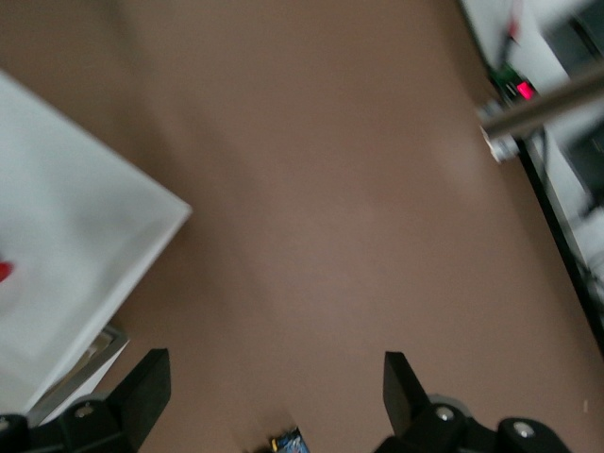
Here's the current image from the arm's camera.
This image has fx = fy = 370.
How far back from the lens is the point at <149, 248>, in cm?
34.0 cm
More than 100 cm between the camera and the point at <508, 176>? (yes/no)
No
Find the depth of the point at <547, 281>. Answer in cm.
54.1 cm
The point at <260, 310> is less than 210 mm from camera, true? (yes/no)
No
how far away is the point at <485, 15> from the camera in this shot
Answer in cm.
49.1 cm
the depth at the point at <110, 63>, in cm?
45.7 cm
